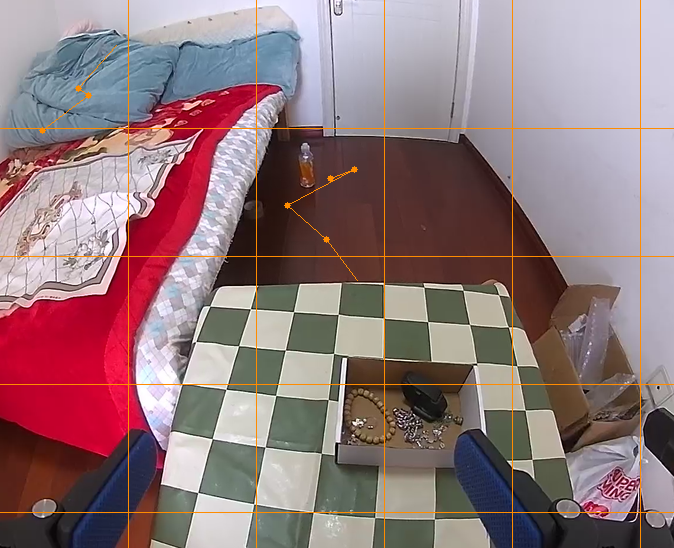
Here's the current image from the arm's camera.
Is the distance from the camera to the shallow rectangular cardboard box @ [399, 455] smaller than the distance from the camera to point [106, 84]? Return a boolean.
True

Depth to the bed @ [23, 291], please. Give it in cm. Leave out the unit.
57.6

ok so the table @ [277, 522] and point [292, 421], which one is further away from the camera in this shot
point [292, 421]

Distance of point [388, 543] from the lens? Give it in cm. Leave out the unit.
33.2

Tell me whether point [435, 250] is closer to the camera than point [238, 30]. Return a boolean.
True

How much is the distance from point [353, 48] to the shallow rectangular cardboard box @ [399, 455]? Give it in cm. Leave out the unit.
223.1

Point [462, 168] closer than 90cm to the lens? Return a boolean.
False

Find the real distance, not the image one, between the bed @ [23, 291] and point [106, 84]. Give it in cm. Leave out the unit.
139.7

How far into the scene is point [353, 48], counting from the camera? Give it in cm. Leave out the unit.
192.8

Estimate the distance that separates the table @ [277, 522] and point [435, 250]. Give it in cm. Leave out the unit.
125.1

